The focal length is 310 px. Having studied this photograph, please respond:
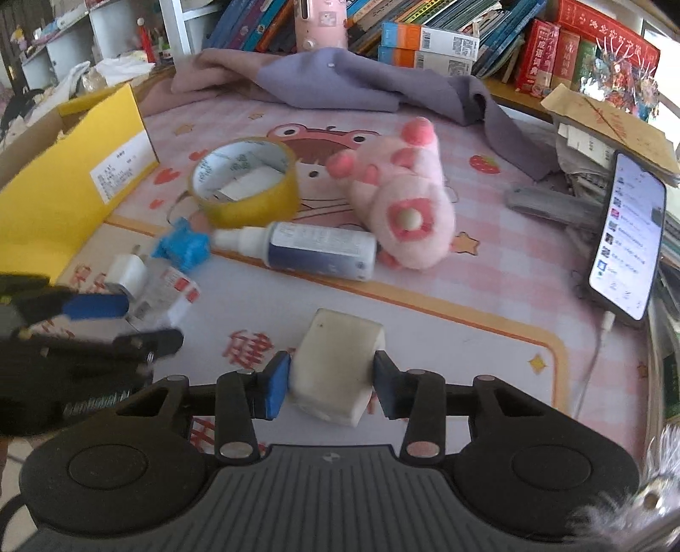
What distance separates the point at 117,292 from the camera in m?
0.20

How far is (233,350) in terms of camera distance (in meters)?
0.19

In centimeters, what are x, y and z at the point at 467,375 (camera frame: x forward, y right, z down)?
(17.6, 8.6, 5.7)

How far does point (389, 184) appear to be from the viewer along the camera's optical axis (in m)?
0.19

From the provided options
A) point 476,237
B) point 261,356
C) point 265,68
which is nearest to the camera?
point 261,356

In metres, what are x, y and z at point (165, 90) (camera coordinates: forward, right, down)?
(0.423, -0.282, -0.335)

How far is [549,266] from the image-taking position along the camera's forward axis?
0.22 m

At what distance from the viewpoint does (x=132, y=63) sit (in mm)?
391

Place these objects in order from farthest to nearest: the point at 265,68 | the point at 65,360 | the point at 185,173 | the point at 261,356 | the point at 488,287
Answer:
the point at 265,68 > the point at 185,173 > the point at 488,287 > the point at 261,356 > the point at 65,360

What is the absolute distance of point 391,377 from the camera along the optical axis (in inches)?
4.00

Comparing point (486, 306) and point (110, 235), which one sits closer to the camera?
point (486, 306)

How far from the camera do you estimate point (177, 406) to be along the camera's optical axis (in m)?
0.07

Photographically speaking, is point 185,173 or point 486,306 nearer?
point 486,306

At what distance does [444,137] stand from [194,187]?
0.951 feet

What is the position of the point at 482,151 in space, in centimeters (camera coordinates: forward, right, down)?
(32.4, 18.4, -15.8)

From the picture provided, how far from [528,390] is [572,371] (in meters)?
0.04

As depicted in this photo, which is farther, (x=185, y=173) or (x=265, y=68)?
(x=265, y=68)

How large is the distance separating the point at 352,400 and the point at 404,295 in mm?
104

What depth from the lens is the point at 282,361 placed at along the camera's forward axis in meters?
0.13

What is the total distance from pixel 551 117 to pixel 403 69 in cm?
23.5

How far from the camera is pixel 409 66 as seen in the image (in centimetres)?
39.0

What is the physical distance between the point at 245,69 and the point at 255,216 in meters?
0.31

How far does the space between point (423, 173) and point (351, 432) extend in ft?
0.54
